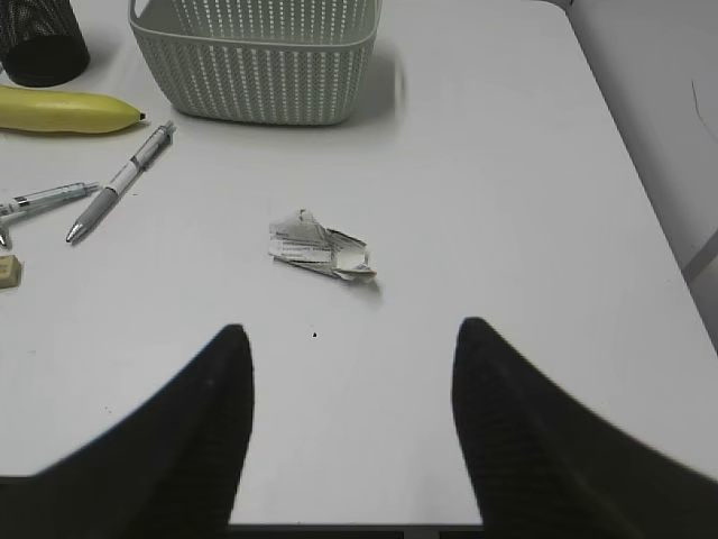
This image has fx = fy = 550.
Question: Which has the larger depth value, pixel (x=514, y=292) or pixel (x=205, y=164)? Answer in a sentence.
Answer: It's pixel (x=205, y=164).

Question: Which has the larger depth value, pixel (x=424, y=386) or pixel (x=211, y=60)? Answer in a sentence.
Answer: It's pixel (x=211, y=60).

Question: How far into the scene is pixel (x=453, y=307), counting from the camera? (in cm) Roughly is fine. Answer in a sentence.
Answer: It's roughly 39 centimetres from the lens.

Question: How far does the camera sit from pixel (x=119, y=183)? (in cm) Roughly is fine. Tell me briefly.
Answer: Maybe 44 centimetres.

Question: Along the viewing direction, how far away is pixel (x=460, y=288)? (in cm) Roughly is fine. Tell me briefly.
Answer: 40 centimetres, roughly.

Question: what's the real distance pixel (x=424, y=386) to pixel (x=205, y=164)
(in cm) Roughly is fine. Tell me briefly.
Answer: Close to 26 centimetres.

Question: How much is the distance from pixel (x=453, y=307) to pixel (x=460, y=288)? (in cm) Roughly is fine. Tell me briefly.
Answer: Roughly 2 centimetres.

